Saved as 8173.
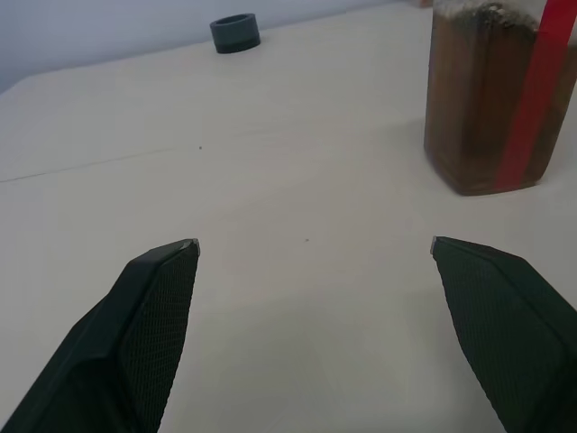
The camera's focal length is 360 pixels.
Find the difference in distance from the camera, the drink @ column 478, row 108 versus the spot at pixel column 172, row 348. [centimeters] roughly 7.6 centimeters
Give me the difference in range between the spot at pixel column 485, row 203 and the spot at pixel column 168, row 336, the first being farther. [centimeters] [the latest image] roughly 10.4 centimeters
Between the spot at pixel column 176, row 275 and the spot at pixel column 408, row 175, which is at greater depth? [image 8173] the spot at pixel column 408, row 175
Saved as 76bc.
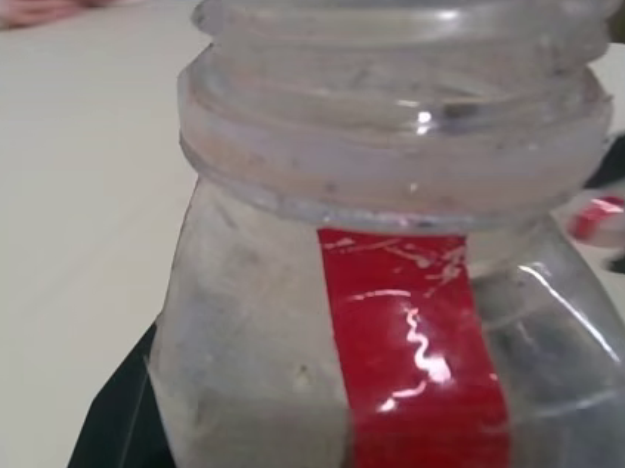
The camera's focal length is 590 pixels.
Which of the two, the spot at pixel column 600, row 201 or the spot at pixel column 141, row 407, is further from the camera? the spot at pixel column 600, row 201
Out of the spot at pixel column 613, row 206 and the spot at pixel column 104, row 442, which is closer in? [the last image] the spot at pixel column 104, row 442
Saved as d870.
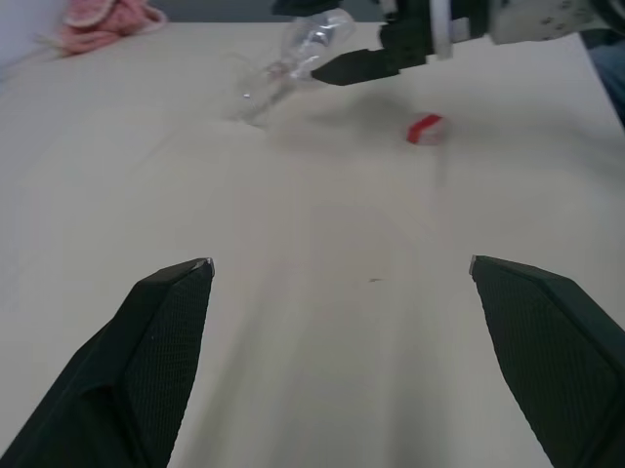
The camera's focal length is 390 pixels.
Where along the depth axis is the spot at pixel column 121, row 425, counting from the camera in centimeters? roughly 5.9 centimeters
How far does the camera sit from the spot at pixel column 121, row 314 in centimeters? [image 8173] roughly 6.2 centimeters
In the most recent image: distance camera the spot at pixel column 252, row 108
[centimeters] roughly 41.4 centimeters
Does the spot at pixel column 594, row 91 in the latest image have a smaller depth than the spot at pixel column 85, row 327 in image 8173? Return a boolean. false
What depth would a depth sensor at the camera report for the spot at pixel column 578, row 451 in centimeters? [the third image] roughly 6.4 centimeters
